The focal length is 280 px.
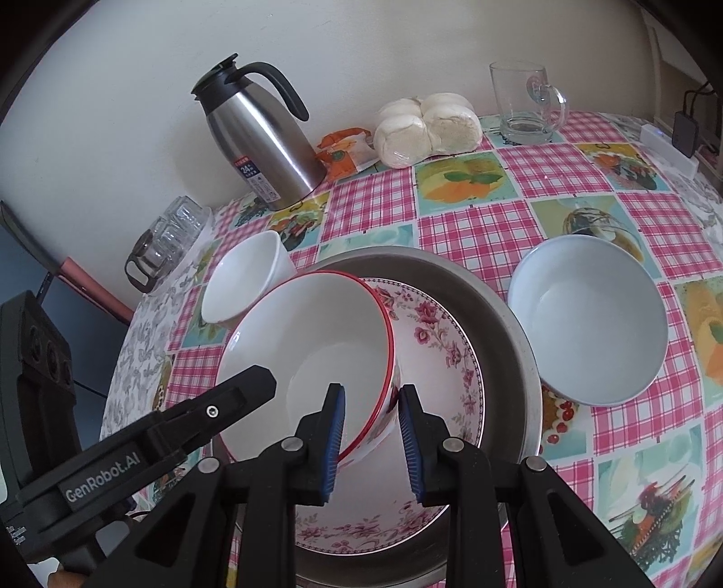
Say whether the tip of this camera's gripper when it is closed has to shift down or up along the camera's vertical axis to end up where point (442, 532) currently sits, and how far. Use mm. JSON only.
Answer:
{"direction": "down", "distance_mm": 63}

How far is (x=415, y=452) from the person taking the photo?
81 mm

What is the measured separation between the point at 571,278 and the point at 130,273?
0.807 meters

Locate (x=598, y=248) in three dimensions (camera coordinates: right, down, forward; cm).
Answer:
(15.8, -4.8, 13.6)

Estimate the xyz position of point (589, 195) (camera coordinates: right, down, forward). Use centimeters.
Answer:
(24.4, -13.5, 20.7)

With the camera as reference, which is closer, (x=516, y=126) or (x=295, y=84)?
(x=516, y=126)

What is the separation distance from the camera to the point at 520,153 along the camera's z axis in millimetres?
278

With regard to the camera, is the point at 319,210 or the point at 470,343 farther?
the point at 319,210

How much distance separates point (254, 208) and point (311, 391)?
44.5 cm

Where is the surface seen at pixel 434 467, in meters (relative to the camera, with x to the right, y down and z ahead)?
(0.020, 0.044, 0.073)

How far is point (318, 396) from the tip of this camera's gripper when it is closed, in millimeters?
63

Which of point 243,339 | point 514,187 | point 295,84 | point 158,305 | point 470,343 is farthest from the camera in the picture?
point 158,305

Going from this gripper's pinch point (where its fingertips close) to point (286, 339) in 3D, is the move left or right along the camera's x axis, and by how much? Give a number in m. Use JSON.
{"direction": "left", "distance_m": 0.056}

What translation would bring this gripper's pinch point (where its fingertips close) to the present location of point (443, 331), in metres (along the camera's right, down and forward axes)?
(0.043, -0.029, 0.028)

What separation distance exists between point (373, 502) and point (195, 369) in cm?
30.4

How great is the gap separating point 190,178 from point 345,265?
0.622 meters

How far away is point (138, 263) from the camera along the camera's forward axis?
0.495 meters

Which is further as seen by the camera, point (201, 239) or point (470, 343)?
point (201, 239)

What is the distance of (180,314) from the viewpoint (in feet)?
1.371

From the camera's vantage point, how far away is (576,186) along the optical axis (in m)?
0.219

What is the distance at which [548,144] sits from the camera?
0.267 m

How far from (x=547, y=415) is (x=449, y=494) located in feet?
0.436

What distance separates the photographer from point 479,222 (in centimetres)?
25.2

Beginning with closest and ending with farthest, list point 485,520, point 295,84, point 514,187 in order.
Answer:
point 485,520, point 514,187, point 295,84

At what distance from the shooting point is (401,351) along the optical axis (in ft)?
0.596

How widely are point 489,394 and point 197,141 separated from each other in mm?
706

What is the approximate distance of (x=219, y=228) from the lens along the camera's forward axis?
1.698ft
